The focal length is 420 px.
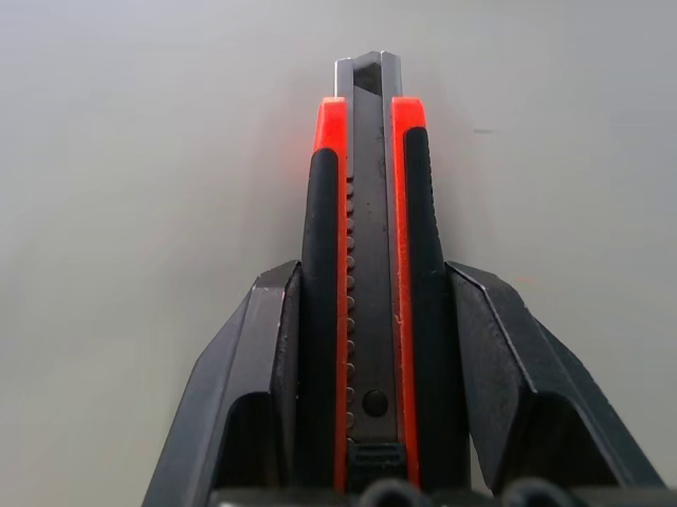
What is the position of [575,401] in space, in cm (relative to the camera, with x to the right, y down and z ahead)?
(3.2, 2.0, 5.7)

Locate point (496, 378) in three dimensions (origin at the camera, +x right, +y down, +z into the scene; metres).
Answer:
(0.024, 0.019, 0.064)

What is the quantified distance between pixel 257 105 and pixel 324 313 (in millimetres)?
80

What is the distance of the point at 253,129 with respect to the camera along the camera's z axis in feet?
0.41

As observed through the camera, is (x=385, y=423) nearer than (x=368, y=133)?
Yes

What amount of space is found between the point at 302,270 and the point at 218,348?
0.03 metres

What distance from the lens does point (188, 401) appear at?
6.0 centimetres

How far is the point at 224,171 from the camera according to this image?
0.12 m

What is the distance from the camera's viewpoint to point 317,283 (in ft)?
0.27

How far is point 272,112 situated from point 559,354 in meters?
0.10

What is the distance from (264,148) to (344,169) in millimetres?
38

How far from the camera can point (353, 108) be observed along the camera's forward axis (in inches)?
4.35

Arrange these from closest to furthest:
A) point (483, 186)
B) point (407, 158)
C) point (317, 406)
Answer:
point (317, 406) < point (407, 158) < point (483, 186)

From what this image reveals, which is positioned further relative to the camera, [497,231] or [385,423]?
[497,231]

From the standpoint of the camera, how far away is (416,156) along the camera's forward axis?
0.313 ft

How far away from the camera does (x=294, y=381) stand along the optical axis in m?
0.07

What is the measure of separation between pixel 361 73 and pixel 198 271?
0.234 feet

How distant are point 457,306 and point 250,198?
6.4cm

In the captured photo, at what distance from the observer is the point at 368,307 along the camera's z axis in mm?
88

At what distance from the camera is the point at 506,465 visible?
0.06 m

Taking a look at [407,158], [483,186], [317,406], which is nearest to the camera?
[317,406]

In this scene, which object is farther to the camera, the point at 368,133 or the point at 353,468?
the point at 368,133

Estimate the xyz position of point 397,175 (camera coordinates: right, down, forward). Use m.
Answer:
(0.013, -0.018, 0.095)
